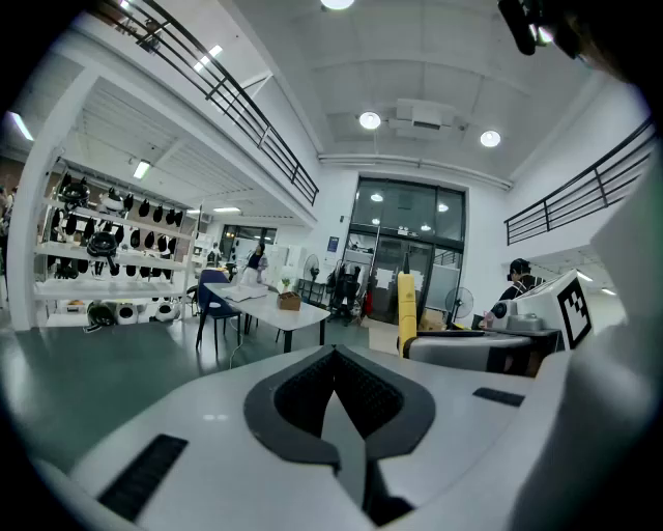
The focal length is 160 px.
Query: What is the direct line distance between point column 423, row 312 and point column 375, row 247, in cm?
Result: approx. 225.7 cm
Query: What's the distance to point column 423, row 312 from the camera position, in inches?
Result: approx. 147.1 in
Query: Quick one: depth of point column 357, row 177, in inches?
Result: approx. 184.5 in
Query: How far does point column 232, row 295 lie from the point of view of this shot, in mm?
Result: approx. 1065 mm
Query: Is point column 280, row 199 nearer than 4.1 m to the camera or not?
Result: yes
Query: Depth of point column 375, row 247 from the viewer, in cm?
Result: approx. 446.1 cm
